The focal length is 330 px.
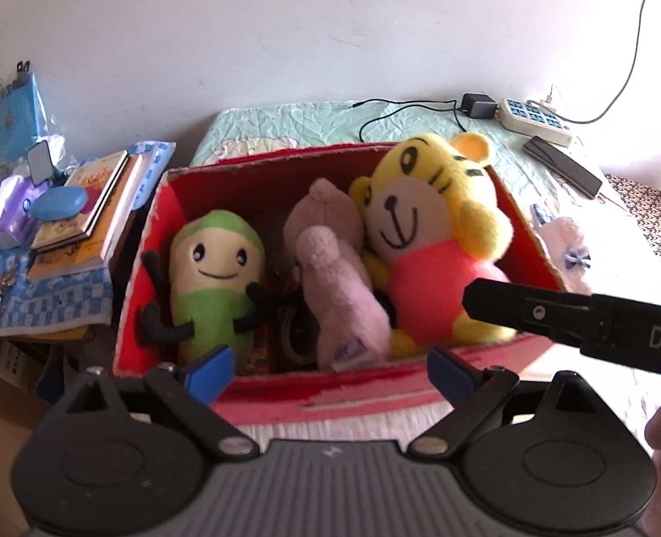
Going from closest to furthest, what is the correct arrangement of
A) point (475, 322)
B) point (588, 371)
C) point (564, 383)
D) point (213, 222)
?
point (564, 383)
point (475, 322)
point (213, 222)
point (588, 371)

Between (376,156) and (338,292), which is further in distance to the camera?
(376,156)

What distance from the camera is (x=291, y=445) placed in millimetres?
59

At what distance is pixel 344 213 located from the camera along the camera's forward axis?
0.745 ft

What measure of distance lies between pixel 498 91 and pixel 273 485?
737 millimetres

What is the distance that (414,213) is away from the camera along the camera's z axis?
201mm

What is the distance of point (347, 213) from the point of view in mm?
228

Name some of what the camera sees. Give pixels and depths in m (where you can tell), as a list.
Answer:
- mauve plush (338,285): 0.181 m
- red shirt (429,288): 0.183 m
- red cardboard box (369,400)
- green bean plush (216,280): 0.210 m

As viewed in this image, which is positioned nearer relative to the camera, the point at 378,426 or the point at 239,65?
the point at 378,426

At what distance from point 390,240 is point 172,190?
19.1 centimetres

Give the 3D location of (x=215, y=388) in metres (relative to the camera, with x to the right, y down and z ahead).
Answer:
(-0.043, 0.045, 0.113)

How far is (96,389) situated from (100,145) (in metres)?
0.755

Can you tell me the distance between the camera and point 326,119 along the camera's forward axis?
532mm

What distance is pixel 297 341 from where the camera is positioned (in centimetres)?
25.9

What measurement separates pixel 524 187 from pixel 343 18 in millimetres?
409

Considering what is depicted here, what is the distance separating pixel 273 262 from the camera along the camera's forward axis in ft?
1.042

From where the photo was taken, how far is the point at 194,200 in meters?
0.276

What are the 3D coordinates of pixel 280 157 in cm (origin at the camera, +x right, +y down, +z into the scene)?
(-4.1, -9.1, 25.9)
